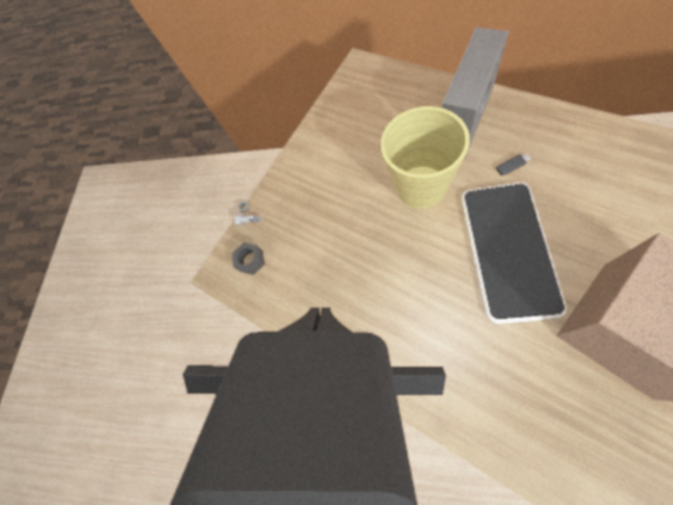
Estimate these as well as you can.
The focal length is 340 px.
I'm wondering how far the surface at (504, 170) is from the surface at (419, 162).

Around 9 cm.

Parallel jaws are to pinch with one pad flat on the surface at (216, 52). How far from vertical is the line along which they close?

Around 90°.

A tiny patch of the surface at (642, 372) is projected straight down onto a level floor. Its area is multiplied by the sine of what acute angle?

Around 0°.

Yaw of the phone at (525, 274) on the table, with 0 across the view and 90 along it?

Around 87°.

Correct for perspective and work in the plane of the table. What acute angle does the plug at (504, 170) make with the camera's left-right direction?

Around 25°.

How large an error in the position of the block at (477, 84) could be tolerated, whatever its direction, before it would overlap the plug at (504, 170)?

Around 4 cm.

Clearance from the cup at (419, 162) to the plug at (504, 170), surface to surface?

Around 5 cm.

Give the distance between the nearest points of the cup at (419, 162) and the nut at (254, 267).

Around 17 cm.

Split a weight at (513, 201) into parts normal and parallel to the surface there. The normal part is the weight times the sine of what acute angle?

Around 90°.

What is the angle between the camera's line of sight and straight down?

Around 24°.

